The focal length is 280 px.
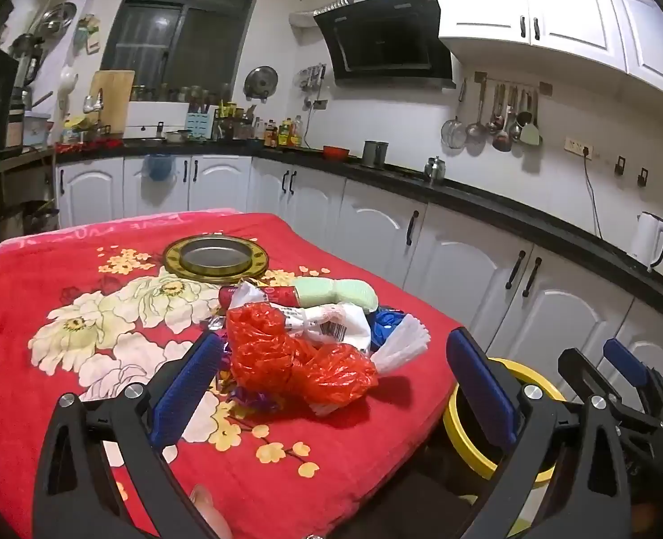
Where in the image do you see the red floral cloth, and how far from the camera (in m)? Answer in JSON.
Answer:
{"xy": [121, 239], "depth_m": 0.445}

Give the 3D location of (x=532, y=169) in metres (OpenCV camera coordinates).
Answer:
(0.955, -0.463, 0.991)

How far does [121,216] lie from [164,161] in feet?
1.284

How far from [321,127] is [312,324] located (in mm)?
1960

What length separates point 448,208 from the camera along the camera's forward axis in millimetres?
823

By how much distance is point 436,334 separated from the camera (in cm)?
39.7

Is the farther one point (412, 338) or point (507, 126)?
point (507, 126)

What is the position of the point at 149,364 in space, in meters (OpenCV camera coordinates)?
(-0.189, 0.101, 0.231)

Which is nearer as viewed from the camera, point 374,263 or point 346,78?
point 374,263

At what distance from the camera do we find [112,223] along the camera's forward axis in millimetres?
538

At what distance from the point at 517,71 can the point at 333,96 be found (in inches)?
52.13

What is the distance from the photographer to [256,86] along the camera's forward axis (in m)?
1.844

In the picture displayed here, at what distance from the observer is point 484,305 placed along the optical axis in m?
0.792

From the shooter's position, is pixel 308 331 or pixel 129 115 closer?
pixel 308 331

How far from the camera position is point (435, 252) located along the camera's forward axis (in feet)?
2.935

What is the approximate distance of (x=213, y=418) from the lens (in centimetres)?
20.0

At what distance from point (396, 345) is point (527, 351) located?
73.8 cm

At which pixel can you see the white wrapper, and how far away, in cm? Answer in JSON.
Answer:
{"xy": [335, 329], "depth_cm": 28.6}

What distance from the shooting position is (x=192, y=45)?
4.621 ft
